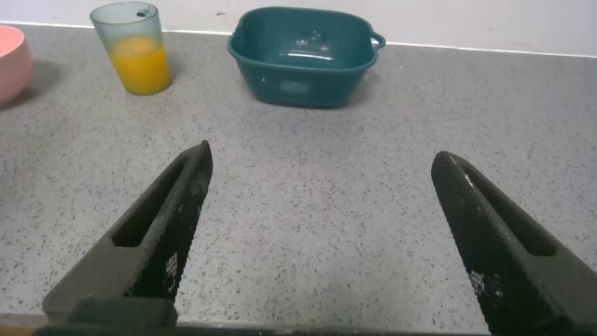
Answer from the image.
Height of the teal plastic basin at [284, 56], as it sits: 3 inches
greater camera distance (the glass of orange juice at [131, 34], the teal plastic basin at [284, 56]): the teal plastic basin
